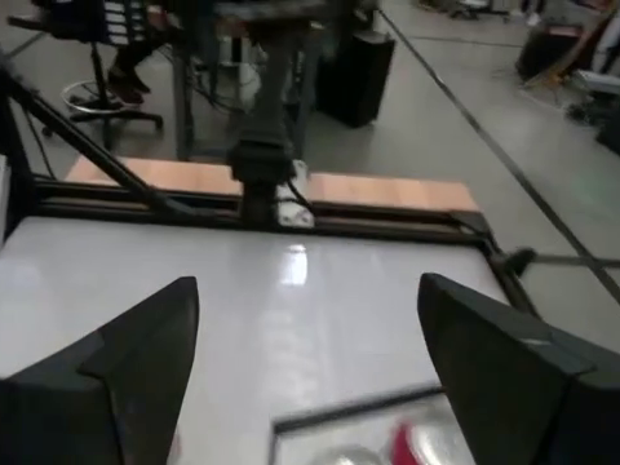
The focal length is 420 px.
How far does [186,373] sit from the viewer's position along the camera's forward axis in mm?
91

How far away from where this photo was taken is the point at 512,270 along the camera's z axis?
0.647 metres

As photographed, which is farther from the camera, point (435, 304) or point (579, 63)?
point (579, 63)

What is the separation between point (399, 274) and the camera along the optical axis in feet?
2.129

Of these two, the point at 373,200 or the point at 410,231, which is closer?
the point at 410,231

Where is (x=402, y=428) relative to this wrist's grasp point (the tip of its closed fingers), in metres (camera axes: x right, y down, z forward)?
(0.060, 0.109, 0.170)

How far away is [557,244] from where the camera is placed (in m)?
2.151

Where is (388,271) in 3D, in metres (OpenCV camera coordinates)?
(0.116, 0.060, 0.650)

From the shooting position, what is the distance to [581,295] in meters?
1.935

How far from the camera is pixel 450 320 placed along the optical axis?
97 millimetres

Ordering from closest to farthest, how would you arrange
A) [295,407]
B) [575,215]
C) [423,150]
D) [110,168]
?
1. [295,407]
2. [110,168]
3. [575,215]
4. [423,150]

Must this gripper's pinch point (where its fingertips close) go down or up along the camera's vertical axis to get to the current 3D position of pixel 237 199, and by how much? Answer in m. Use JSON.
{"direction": "up", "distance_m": 0.075}

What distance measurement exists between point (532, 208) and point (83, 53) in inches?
130.50

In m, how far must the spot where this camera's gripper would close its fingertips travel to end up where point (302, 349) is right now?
0.428

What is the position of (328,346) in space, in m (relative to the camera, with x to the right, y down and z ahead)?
(0.022, 0.142, 0.528)

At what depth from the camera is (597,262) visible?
212.2cm

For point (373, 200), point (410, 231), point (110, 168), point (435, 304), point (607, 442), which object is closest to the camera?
point (607, 442)

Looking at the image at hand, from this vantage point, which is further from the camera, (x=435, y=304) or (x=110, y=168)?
(x=110, y=168)

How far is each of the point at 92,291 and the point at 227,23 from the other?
387 millimetres

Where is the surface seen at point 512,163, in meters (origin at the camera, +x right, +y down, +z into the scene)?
(1.282, -0.442, 2.811)

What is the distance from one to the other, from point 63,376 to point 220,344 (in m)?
0.471

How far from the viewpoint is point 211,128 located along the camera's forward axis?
2.370 m

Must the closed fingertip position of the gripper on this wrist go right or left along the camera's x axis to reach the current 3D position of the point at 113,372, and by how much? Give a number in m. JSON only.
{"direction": "left", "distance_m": 0.028}

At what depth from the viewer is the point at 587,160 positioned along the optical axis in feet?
9.843

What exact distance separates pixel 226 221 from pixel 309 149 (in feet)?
6.396

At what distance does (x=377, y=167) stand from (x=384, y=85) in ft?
2.003

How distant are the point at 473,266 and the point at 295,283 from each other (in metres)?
0.286
